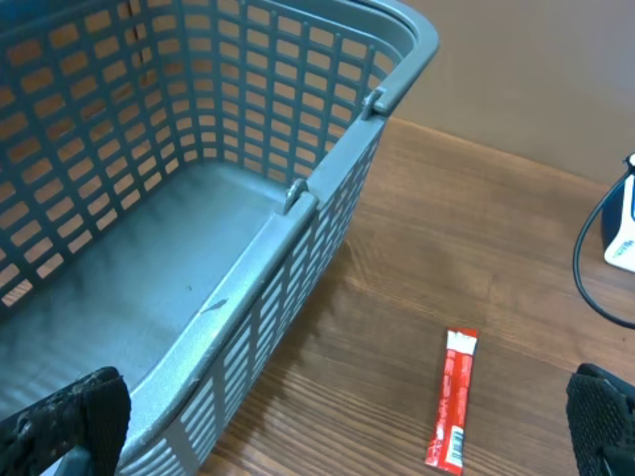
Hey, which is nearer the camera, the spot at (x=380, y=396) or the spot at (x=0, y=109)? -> The spot at (x=0, y=109)
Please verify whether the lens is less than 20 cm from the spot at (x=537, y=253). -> No
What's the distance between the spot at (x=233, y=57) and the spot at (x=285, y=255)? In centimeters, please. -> 36.0 cm
